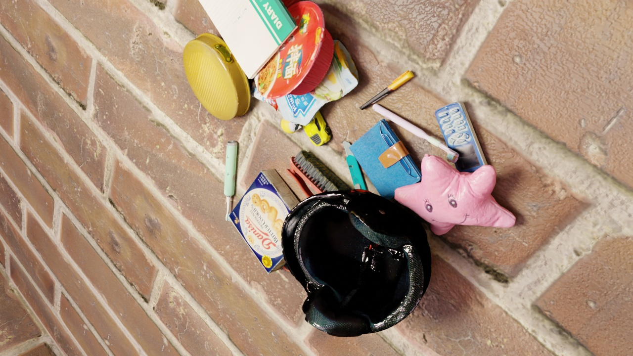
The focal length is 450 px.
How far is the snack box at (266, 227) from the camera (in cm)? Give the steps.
Edge pixels: (239, 200), (284, 263)
Real span: about 18.3 cm
Span in the image = sqrt((284 - 239)^2 + (263 - 200)^2) = 77 px
Depth = focal length * real span / span in the image = 450 * 18.3 / 77 = 106.9 cm
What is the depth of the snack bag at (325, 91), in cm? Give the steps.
Edge pixels: (350, 54), (285, 120)
Real span: about 18.1 cm
Span in the image = sqrt((350 - 285)^2 + (120 - 54)^2) = 93 px
Depth = focal length * real span / span in the image = 450 * 18.1 / 93 = 87.6 cm
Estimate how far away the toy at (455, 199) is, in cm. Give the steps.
Edge pixels: (395, 190), (515, 223)
Real span: about 20.9 cm
Span in the image = sqrt((515 - 395)^2 + (223 - 190)^2) = 124 px
Depth = focal length * real span / span in the image = 450 * 20.9 / 124 = 75.8 cm
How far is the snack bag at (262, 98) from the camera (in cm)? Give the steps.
Edge pixels: (251, 84), (278, 108)
Real span: about 7.8 cm
Span in the image = sqrt((278 - 251)^2 + (108 - 84)^2) = 36 px
Depth = focal length * real span / span in the image = 450 * 7.8 / 36 = 97.5 cm
